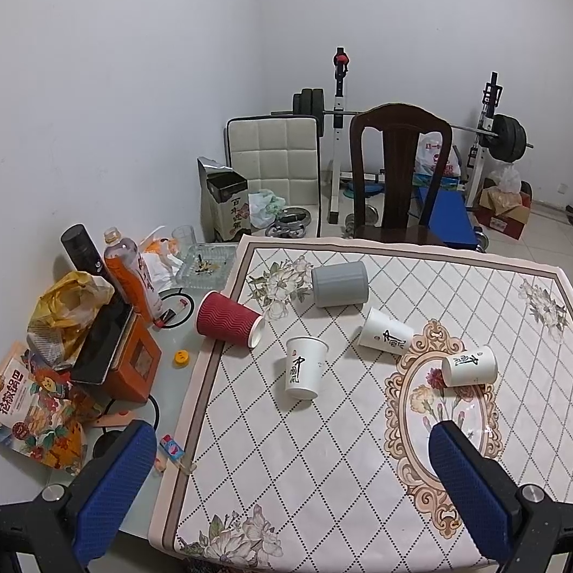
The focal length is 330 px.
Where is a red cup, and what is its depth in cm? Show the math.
Location: (229, 324)
Endpoints: (198, 310), (259, 330)
Size in pixels = √((259 - 198)² + (330 - 310)²) = 64 px
Actual size ≈ 11.7 cm
Distance from the camera = focal length × actual size / size in pixels = 330 × 11.7 / 64 = 60.3 cm
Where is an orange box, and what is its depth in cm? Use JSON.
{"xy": [126, 359], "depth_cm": 50.1}
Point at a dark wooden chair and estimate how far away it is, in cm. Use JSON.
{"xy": [398, 175], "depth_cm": 121.1}
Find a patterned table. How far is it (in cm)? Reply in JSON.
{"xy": [342, 479], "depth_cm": 46.3}
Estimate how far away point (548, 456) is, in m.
0.431
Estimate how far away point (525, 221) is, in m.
1.815
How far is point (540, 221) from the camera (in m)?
2.109
